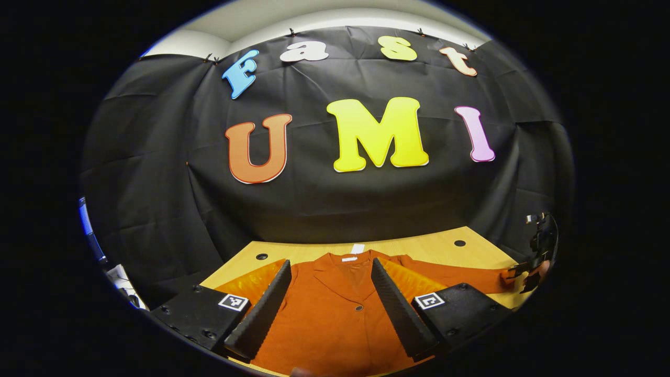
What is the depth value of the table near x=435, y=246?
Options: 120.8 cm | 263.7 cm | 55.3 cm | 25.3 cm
55.3 cm
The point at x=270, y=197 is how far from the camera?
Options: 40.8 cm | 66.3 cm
66.3 cm
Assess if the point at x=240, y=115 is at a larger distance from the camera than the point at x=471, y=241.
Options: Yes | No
Yes
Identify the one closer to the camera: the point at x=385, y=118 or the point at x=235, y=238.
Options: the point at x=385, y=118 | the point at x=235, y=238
the point at x=385, y=118
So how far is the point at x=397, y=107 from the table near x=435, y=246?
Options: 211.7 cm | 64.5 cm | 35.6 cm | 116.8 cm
64.5 cm
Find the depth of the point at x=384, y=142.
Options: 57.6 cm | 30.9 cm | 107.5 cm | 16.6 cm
57.6 cm
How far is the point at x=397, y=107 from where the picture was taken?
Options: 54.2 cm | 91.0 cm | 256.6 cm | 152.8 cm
54.2 cm
